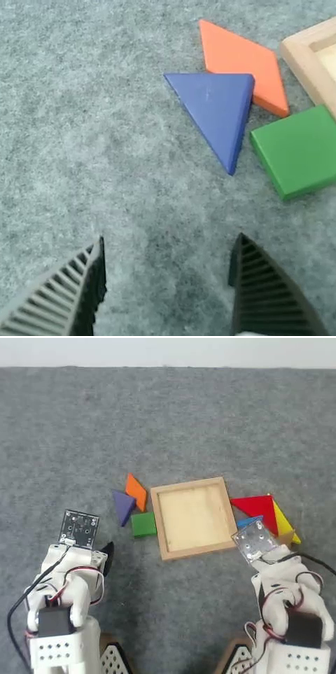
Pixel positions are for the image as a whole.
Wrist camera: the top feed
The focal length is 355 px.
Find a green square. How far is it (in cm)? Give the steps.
Location: (305, 150)
Opposite edges: (293, 114), (320, 187)
Span in the image = √((320 − 293)² + (187 − 114)²) = 78 px
Real span ≈ 3.7 cm
Depth = focal length × real span ÷ span in the image = 355 × 3.7 ÷ 78 = 16.8 cm
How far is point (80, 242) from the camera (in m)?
0.174
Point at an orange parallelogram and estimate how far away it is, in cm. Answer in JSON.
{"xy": [242, 56], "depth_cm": 18.4}
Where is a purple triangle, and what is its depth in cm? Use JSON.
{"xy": [218, 106], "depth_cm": 17.3}
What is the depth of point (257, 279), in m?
0.104
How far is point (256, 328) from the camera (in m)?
0.086
